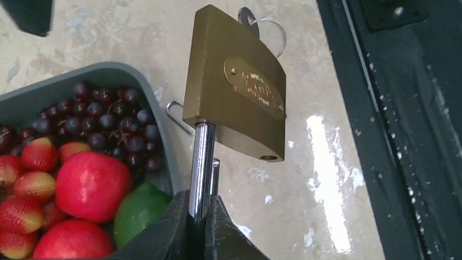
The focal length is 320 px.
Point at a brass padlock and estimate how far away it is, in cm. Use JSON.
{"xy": [236, 81], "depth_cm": 13.4}
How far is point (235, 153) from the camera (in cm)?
37.8
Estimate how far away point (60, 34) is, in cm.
46.8
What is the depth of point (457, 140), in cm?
34.0
